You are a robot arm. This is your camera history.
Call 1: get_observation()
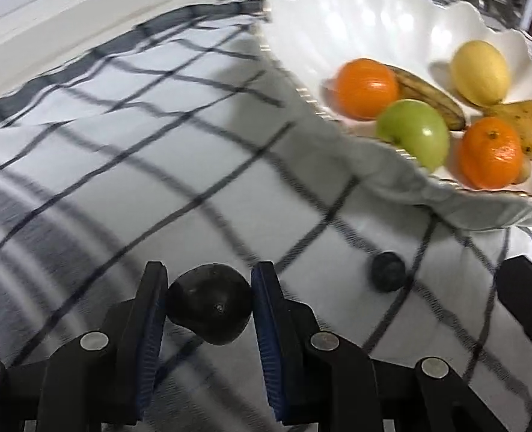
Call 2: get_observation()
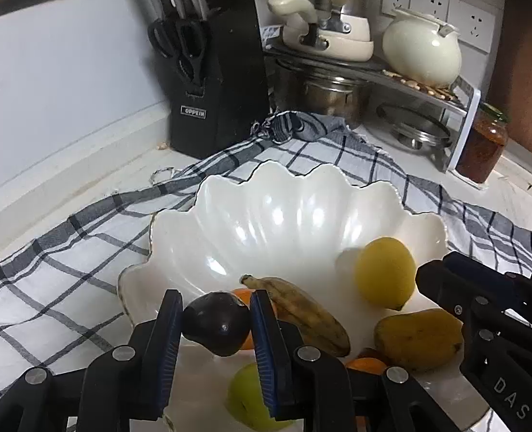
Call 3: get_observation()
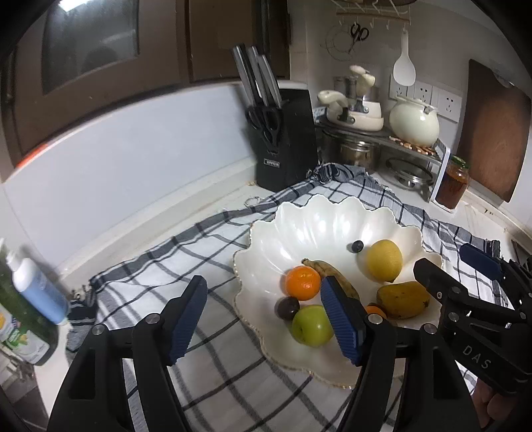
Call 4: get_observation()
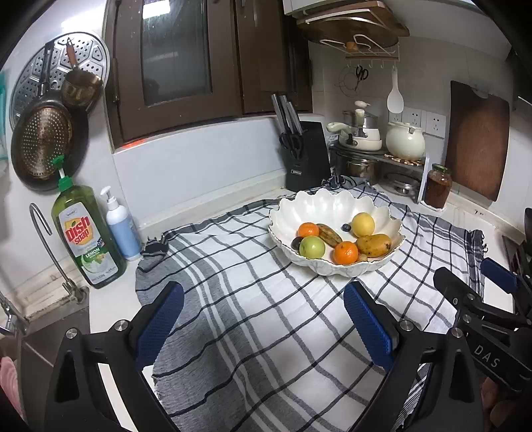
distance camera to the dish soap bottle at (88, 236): 29 cm
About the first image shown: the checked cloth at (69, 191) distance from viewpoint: 20 cm
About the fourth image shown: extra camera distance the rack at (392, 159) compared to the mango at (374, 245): 23 cm
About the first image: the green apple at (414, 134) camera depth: 19 cm
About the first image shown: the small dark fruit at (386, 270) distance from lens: 18 cm
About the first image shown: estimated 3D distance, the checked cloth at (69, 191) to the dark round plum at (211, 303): 14 cm
